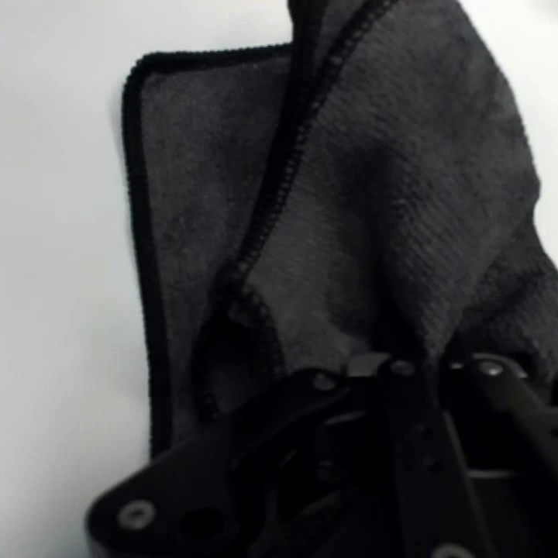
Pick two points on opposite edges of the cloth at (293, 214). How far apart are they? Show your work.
True span ≈ 11.8 cm
Endpoints: (135, 242), (535, 172)
Span in the image = √((535 − 135)² + (242 − 172)²) = 406 px
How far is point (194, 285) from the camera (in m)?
0.168
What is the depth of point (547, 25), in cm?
22.1
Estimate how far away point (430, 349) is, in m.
0.132
